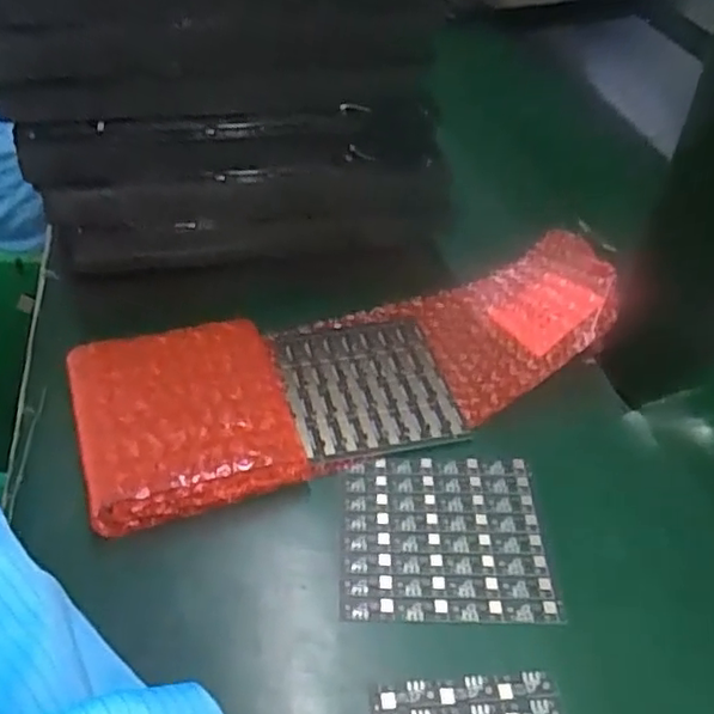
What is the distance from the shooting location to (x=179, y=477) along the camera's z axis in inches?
13.74

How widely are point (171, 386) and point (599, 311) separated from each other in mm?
248

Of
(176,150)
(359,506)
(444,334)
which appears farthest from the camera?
(444,334)

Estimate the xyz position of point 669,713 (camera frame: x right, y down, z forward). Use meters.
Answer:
(0.130, 0.149, 0.305)

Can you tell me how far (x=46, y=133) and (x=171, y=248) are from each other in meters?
0.093

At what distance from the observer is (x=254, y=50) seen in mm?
403

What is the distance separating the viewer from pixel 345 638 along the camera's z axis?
0.321m

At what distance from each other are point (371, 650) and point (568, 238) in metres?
0.305

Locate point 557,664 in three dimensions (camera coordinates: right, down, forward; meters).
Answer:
(0.087, 0.134, 0.315)

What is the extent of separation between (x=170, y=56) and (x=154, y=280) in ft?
0.459

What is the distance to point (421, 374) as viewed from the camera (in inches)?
17.39

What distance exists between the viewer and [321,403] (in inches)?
16.68

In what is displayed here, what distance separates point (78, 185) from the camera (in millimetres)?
401

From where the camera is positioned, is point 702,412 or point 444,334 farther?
point 444,334

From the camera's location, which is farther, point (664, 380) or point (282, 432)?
point (664, 380)

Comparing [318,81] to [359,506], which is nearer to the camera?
[359,506]

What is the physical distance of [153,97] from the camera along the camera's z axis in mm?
398

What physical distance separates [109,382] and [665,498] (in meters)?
0.306

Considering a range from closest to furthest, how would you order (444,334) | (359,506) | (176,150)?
(359,506), (176,150), (444,334)

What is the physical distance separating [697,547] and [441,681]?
154 millimetres

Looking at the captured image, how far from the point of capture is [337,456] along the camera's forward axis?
0.395 metres

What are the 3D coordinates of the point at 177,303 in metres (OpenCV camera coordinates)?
(-0.125, -0.037, 0.498)

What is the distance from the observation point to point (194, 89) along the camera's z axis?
1.329ft
